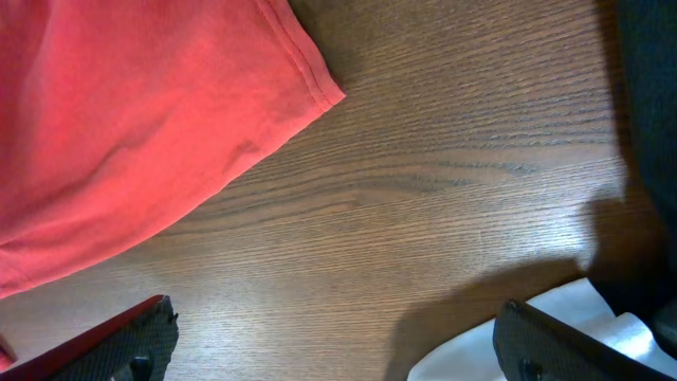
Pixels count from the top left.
How far ahead along the tool axis is the red cloth located at (161, 89) from the TCP? Answer: about 0.154 m
Does the red cloth located at (161, 89) sit on the left-hand side of the gripper in this picture? (Y/N) Answer: Y
Going 0.19 m along the direction the fingers point: short of the stitched hem located at (328, 94) still? (Y/N) Answer: N
Give me the in-plane correction for aiming the gripper at the stitched hem located at (328, 94). Answer: left by 0.005 m; up by 0.039 m
